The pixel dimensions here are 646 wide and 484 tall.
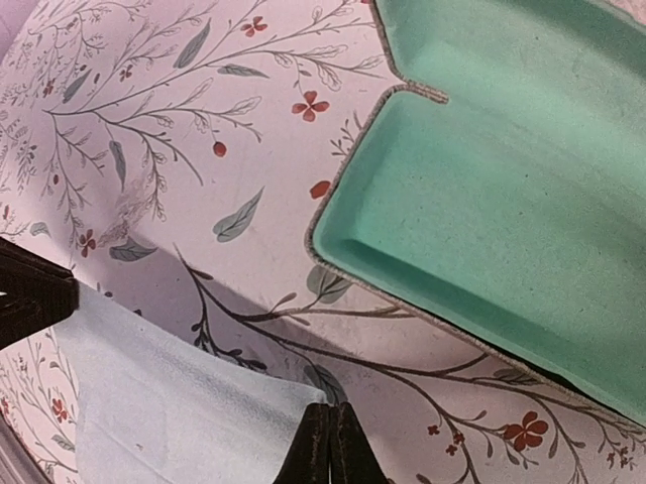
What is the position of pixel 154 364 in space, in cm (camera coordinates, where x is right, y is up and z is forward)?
(-7.3, -5.4, 12.9)

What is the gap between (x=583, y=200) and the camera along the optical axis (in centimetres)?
9.9

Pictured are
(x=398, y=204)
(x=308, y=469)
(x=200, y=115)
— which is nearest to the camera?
(x=308, y=469)

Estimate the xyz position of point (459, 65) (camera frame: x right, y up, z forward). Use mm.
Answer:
(41, 53, 89)

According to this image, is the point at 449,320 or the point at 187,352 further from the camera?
the point at 187,352

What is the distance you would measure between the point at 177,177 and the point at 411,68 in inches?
4.18

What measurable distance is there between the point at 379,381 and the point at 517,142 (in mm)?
90

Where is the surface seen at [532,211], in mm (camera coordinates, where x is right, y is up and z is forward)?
(71, 10, 103)

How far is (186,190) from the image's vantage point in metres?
0.14

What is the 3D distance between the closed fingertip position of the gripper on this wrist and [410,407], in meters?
0.03

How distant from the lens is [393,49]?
0.297ft

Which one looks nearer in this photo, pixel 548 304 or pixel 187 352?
pixel 548 304

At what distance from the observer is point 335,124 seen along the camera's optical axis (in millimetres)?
126

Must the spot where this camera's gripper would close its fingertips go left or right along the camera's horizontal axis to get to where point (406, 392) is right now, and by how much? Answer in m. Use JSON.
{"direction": "right", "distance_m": 0.026}

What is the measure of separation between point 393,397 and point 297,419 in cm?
3.5

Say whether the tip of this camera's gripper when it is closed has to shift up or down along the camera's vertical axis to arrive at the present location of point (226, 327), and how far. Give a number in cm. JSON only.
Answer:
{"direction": "up", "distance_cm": 1.9}

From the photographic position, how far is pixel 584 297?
0.09m

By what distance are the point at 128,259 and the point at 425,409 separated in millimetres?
139

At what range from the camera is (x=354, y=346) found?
11.2cm

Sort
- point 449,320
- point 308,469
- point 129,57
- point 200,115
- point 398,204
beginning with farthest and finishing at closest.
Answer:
point 129,57 → point 200,115 → point 398,204 → point 449,320 → point 308,469

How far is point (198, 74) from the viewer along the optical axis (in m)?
0.15

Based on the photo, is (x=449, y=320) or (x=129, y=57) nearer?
(x=449, y=320)

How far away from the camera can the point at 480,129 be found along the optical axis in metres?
0.10

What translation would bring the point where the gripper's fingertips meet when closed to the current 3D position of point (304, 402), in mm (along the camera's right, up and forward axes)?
(-9, -5, 19)

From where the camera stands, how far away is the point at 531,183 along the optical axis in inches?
4.12

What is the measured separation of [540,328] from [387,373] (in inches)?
2.13
